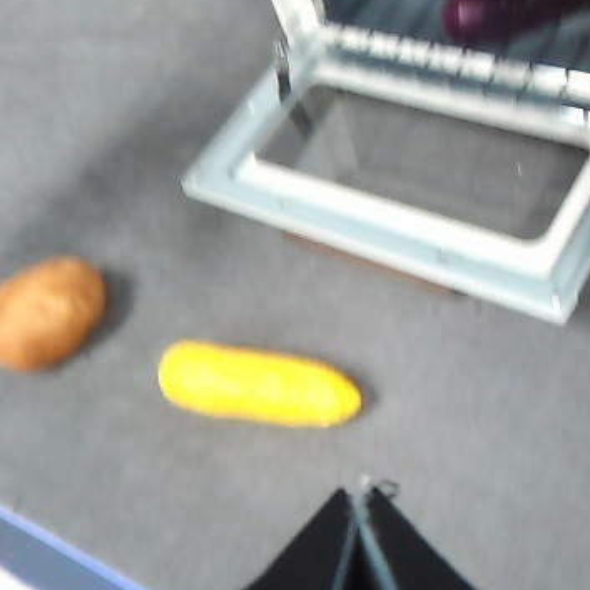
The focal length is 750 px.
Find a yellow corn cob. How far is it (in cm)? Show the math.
Position in the image: (208, 378)
Opposite edges: (160, 371), (361, 402)
Apparent size = sqrt((361 - 160)^2 + (402 - 371)^2) = 203 px
True size ≈ 13.1 cm
Depth = focal length * true size / apparent size = 750 * 13.1 / 203 = 48.4 cm
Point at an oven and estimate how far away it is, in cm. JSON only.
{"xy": [450, 149], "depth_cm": 56.1}
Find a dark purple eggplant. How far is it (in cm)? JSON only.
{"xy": [498, 2], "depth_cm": 44.7}
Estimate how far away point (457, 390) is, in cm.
47.2
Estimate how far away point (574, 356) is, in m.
0.465
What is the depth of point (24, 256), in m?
0.603
